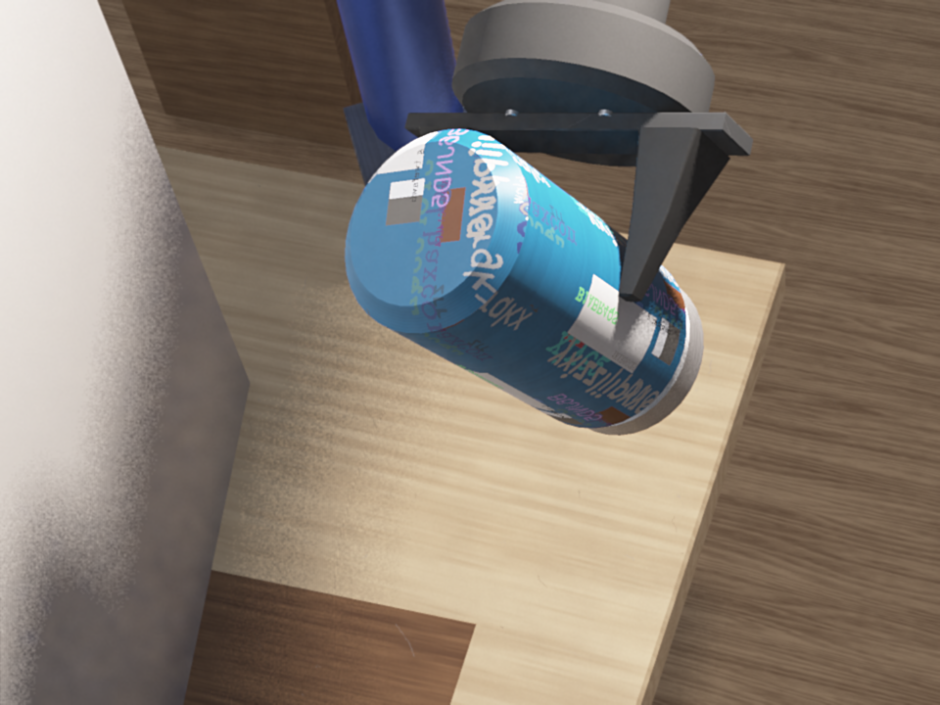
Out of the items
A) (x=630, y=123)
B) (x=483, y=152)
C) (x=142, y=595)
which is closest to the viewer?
(x=483, y=152)

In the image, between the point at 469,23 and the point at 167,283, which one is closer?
the point at 469,23

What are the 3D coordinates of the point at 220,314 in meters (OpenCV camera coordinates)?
(-0.130, -0.020, 0.974)

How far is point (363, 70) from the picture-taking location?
902 millimetres

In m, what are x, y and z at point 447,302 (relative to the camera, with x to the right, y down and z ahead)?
(-0.006, -0.014, 0.510)

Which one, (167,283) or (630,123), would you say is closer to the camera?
(630,123)

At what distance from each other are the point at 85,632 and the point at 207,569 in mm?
167

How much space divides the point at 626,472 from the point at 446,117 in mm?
397

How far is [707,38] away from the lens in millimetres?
2435

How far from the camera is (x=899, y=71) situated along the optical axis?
2355 mm

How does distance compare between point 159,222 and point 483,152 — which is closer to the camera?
point 483,152

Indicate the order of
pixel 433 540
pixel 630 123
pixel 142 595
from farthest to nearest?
pixel 433 540 > pixel 142 595 > pixel 630 123

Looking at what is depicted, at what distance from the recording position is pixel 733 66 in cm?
240.0

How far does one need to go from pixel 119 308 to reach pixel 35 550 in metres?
0.14

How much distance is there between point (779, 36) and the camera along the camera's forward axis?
95.26 inches

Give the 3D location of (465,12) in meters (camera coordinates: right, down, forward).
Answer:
(-0.006, -0.461, 2.526)

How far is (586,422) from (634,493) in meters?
0.37

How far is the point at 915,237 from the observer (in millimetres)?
2198

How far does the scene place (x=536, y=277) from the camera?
518mm

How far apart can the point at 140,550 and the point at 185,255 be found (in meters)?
0.15

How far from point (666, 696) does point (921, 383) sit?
1.555 ft

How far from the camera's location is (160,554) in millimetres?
882

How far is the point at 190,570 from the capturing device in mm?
927
